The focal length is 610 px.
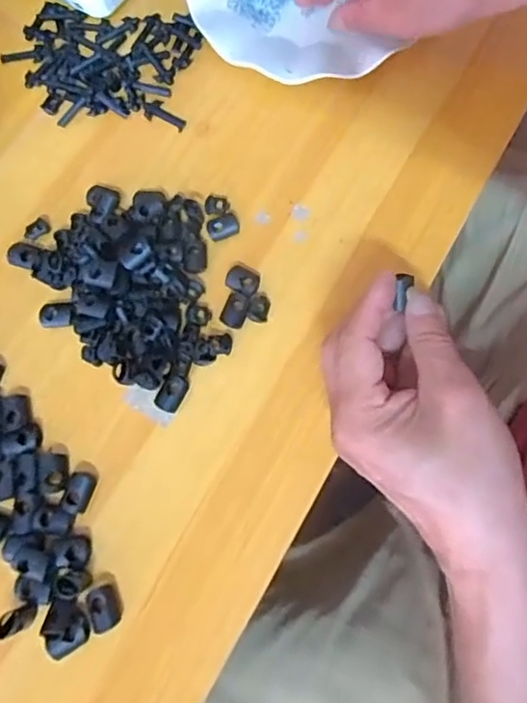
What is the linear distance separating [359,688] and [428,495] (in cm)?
16.7

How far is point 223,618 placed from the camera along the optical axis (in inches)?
14.44

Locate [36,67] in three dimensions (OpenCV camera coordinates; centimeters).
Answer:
(-17.1, -21.3, 43.1)

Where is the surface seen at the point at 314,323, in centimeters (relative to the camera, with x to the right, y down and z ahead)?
(3.1, -2.0, 37.2)

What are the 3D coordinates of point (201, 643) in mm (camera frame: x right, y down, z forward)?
(-30, 141, 365)

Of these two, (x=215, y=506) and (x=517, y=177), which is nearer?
(x=215, y=506)

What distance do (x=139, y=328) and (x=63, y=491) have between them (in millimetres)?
97

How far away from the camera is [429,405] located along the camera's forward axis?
294 millimetres

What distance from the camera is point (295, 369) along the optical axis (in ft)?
1.220

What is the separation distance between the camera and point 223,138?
40.8 cm

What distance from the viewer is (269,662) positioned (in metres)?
0.417

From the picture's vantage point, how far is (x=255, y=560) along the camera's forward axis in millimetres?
370

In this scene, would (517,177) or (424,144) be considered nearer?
(424,144)

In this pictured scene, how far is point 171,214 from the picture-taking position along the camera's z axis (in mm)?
395

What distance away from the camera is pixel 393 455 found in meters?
0.293

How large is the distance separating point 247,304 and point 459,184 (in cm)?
15.8

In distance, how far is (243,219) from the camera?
397mm

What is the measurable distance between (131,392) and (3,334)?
9.4 cm

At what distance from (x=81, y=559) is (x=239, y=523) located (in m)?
0.086

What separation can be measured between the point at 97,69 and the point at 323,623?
0.399 metres

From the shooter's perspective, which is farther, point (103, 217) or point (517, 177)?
point (517, 177)
